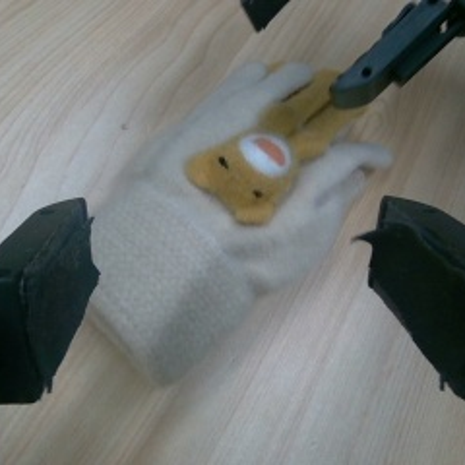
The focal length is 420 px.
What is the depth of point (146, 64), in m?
0.252
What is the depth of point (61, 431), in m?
0.164
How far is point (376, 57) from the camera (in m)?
0.145
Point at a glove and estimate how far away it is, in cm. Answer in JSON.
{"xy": [190, 264], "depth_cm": 16.1}
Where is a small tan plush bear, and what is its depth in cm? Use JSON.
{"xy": [245, 169], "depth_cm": 16.6}
